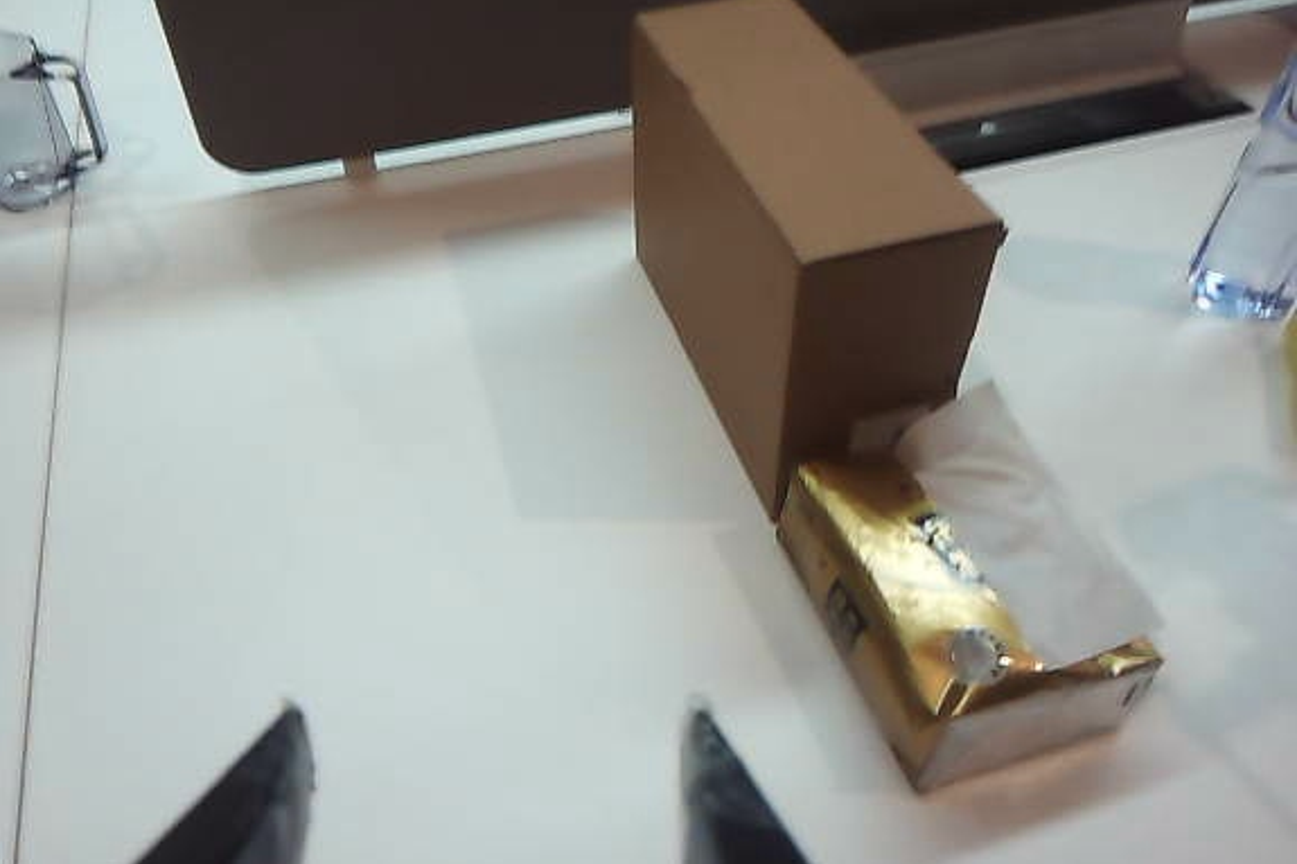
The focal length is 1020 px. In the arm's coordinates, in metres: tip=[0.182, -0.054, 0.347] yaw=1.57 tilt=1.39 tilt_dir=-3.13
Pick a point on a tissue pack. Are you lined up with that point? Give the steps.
Tissue pack: pixel (964, 698)
Going straight down, the gripper lands: below the picture
Offset right in the picture: about 0.131 m
Offset up in the picture: about 0.169 m
Picture right, in the arm's axes = (cos(yaw), sin(yaw)) = (cos(1.57), sin(1.57)) = (0.001, 1.000)
Picture up, in the arm's axes = (-sin(yaw), cos(yaw)) = (-1.000, 0.001)
Move = offset right * picture right + offset up * picture up = 0.131 * (0.001, 1.000) + 0.169 * (-1.000, 0.001) = (-0.169, 0.131) m
Goal = tip + move = (0.182, -0.054) + (-0.169, 0.131) = (0.013, 0.077) m
Length of the move = sqrt((-0.169)^2 + 0.131^2) = 0.214 m
Lined up (within 0.02 m)? 0.214 >= 0.02, so no
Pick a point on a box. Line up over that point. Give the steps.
Box: pixel (813, 247)
Going straight down, the gripper lands: below the picture
Offset right in the picture: about 0.085 m
Offset up in the picture: about 0.296 m
Picture right, in the arm's axes = (cos(yaw), sin(yaw)) = (cos(1.57), sin(1.57)) = (0.001, 1.000)
Picture up, in the arm's axes = (-sin(yaw), cos(yaw)) = (-1.000, 0.001)
Move = offset right * picture right + offset up * picture up = 0.085 * (0.001, 1.000) + 0.296 * (-1.000, 0.001) = (-0.296, 0.085) m
Goal = tip + move = (0.182, -0.054) + (-0.296, 0.085) = (-0.114, 0.031) m
Length of the move = sqrt((-0.296)^2 + 0.085^2) = 0.308 m
Lined up already (within 0.02 m)? 0.308 >= 0.02, so no
